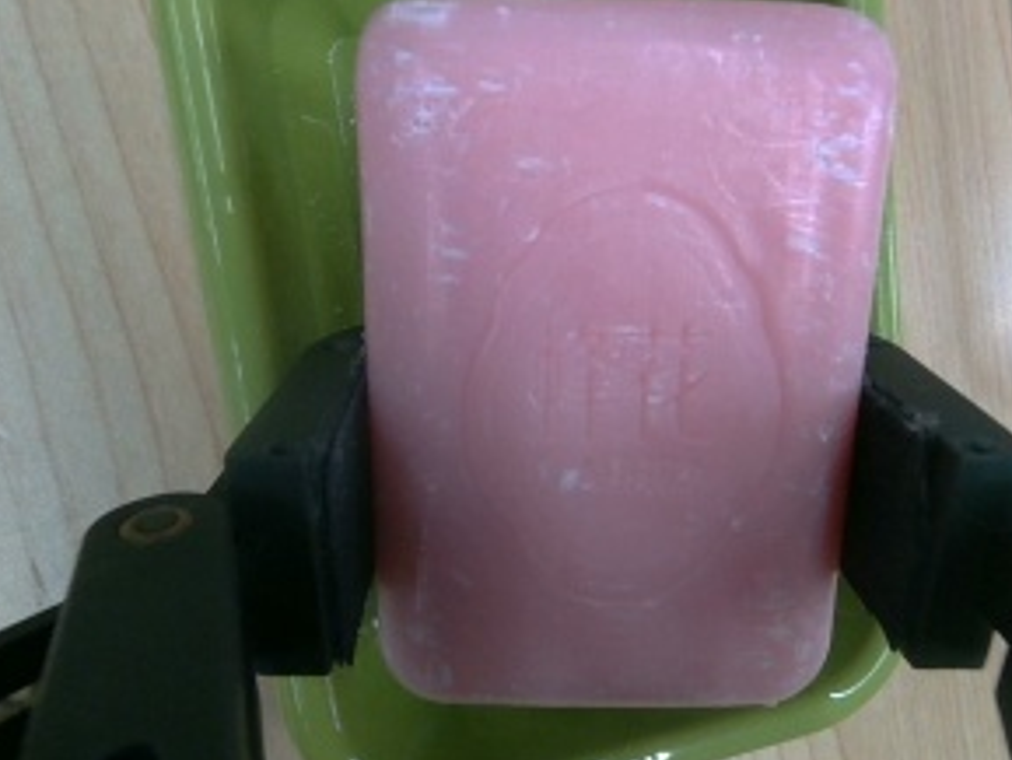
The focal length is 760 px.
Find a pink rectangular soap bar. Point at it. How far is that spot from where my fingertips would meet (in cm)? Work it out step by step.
Where the fingertips would meet: at (612, 401), depth ~ 11.2 cm
Pink rectangular soap bar: at (618, 341), depth ~ 6.8 cm
Forward = object depth - fingertip depth = 6.8 - 11.2 = -4.4 cm
Right of the fingertips ~ -0.3 cm
Down from the fingertips ~ -0.8 cm
Total distance = sqrt(forward**2 + right**2 + down**2) = sqrt((-4.4)**2 + (-0.3)**2 + (-0.8)**2) = 4.5 cm
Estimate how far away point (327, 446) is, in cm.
6.4
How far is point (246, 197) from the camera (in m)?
0.090
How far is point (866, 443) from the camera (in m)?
0.075
